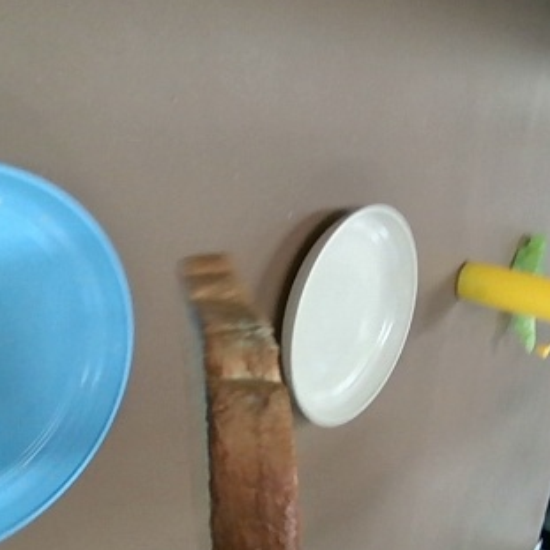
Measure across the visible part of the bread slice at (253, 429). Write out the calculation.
Actual size ≈ 1.8 cm
Edges: (207, 434), (292, 425)
Size in the image = sqrt((292 - 207)^2 + (434 - 425)^2) = 85 px
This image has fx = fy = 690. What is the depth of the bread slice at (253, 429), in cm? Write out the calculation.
Distance = focal length * actual size / size in the image = 690 * 1.8 / 85 = 14.6 cm
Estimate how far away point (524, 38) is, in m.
0.803
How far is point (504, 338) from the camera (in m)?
1.058
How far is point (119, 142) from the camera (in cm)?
39.2
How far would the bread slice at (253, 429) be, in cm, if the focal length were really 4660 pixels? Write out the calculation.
Distance = focal length * actual size / size in the image = 4660 * 1.8 / 85 = 98.7 cm
